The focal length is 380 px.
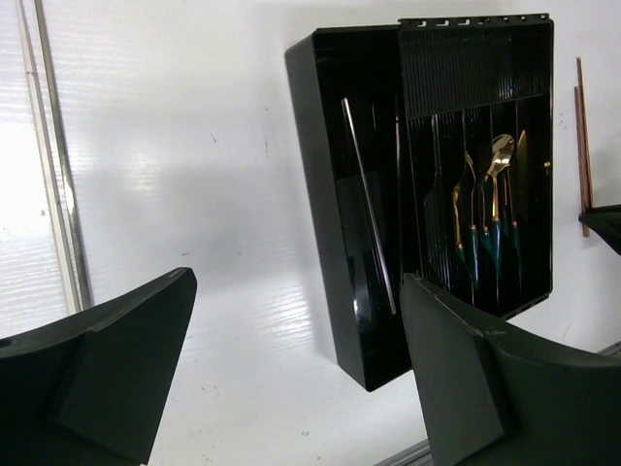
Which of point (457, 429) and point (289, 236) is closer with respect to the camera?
point (457, 429)

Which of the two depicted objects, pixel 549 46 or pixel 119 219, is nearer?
pixel 119 219

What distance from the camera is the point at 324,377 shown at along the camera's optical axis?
401 mm

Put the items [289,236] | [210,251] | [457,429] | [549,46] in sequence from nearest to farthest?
[457,429]
[210,251]
[289,236]
[549,46]

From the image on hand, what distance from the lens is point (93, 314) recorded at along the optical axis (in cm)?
9.6

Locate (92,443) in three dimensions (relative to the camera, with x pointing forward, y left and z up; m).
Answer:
(0.083, 0.048, -0.045)

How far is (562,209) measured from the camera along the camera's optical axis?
55.4cm

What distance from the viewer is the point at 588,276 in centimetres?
61.8

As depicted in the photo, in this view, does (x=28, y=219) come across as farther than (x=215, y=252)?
No

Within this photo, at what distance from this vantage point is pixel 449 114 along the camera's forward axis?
1.273 ft

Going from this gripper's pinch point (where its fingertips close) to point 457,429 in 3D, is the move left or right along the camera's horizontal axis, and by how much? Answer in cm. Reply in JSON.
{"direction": "right", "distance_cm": 4.2}

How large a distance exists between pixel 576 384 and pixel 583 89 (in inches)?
25.00

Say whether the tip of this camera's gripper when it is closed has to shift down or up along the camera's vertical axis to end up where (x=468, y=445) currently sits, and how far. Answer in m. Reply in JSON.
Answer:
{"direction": "down", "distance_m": 0.031}

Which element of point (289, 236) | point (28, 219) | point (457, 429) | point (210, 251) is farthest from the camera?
point (289, 236)

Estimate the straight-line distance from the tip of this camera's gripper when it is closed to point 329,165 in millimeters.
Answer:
175

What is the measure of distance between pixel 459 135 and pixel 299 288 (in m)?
0.226

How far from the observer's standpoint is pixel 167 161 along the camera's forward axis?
295 millimetres

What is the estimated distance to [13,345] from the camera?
7.5 centimetres

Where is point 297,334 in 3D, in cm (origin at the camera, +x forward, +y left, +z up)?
(37.7, 1.3, -9.7)

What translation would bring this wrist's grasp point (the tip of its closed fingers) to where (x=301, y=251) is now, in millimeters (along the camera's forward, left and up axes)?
(214, 3, 2)

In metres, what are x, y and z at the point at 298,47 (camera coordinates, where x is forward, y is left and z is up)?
(0.298, 0.010, 0.149)

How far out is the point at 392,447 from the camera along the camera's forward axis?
1.537 ft

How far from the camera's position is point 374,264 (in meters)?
0.402

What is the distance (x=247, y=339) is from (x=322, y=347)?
83 millimetres

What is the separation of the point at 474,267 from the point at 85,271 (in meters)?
0.402

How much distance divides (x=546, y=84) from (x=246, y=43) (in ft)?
1.096

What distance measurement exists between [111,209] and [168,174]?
1.94 inches
